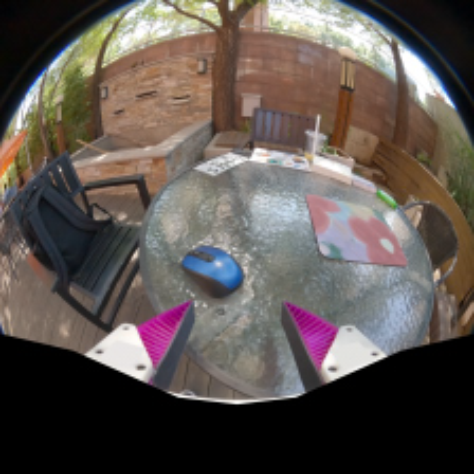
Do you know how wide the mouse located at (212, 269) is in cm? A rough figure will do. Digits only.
5

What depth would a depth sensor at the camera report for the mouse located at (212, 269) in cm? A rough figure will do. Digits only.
24

